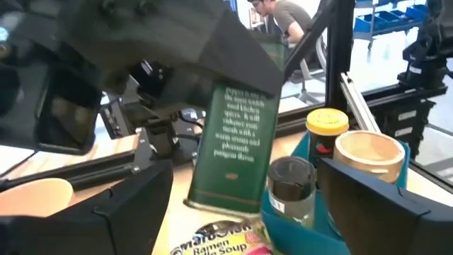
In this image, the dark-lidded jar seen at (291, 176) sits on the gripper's right.
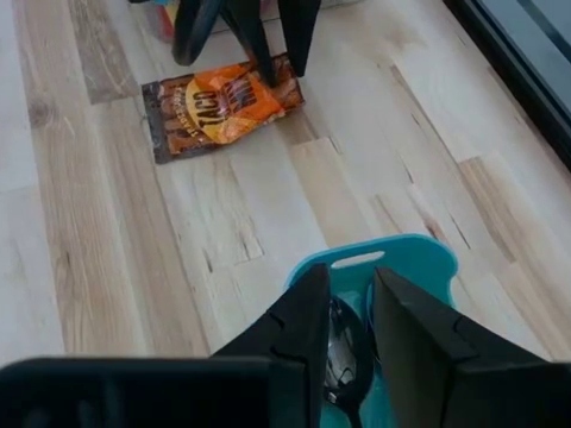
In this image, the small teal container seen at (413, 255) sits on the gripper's right.
